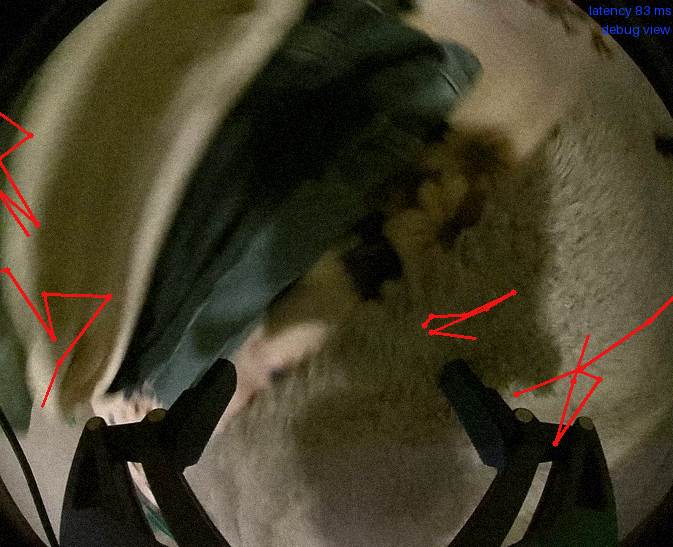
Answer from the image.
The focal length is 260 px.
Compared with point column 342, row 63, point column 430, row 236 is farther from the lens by 50 mm.
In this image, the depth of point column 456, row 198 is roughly 116 mm.
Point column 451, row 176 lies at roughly 115 mm from the camera.
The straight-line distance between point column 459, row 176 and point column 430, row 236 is 35 mm.
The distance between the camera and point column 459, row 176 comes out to 114 mm.
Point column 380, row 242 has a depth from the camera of 130 mm.
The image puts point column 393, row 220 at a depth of 127 mm.
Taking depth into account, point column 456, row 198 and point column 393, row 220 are 35 mm apart.
